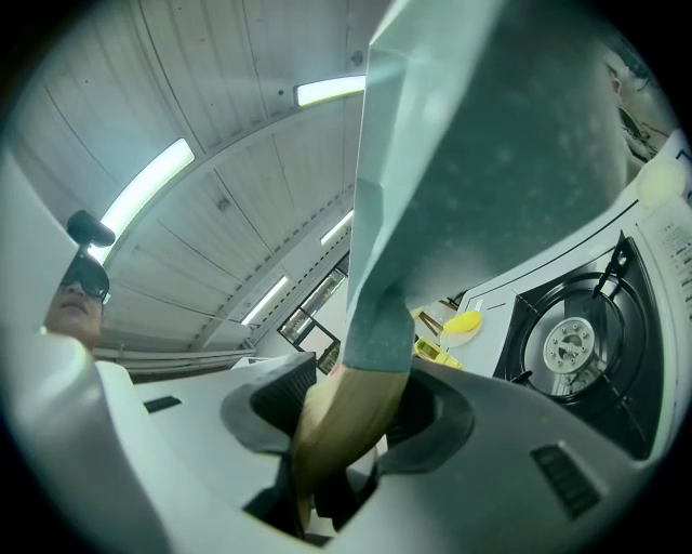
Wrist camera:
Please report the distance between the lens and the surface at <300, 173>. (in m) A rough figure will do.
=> Roughly 2.02 meters.
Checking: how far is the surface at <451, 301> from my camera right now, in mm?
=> Roughly 1378 millimeters.
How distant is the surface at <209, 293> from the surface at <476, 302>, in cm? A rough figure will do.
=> Roughly 280 centimeters.
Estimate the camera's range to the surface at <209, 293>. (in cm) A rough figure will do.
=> Roughly 193 centimeters.
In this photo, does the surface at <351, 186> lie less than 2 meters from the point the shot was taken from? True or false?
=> False.
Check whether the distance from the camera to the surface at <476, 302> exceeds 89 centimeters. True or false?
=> False.
